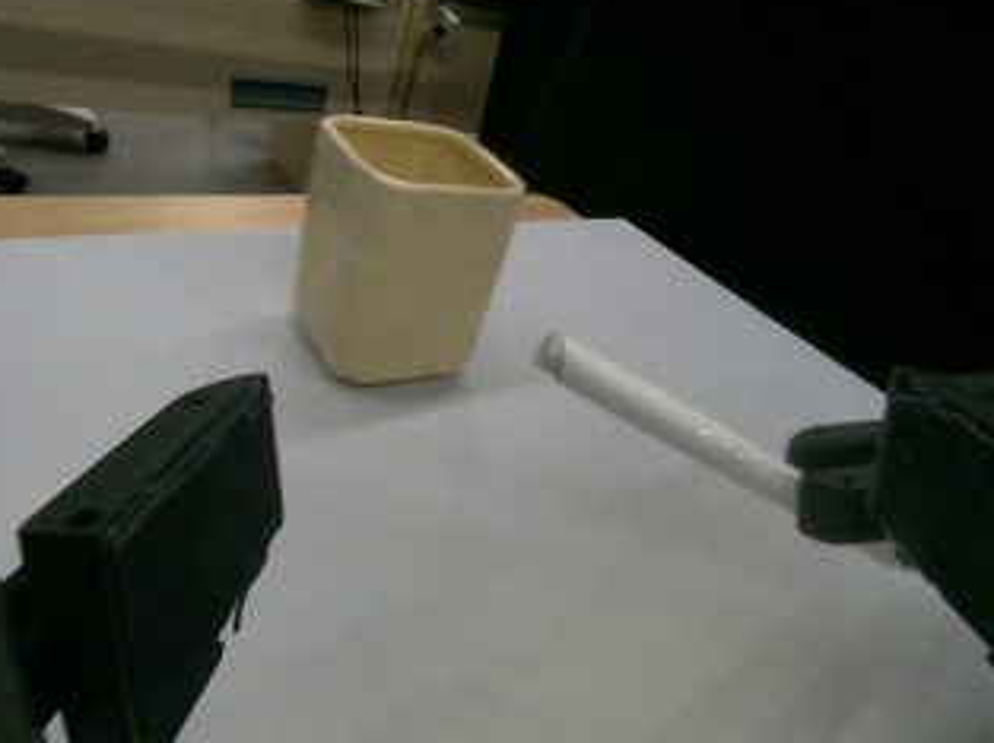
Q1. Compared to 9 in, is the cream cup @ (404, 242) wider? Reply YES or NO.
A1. NO

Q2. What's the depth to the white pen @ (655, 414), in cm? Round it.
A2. It's 19 cm away.

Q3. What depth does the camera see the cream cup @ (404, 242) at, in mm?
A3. It's 292 mm away.

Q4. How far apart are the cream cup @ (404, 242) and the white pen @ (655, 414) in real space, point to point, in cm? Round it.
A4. 15 cm or so.

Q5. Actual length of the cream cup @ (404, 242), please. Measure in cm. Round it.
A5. 13 cm end to end.

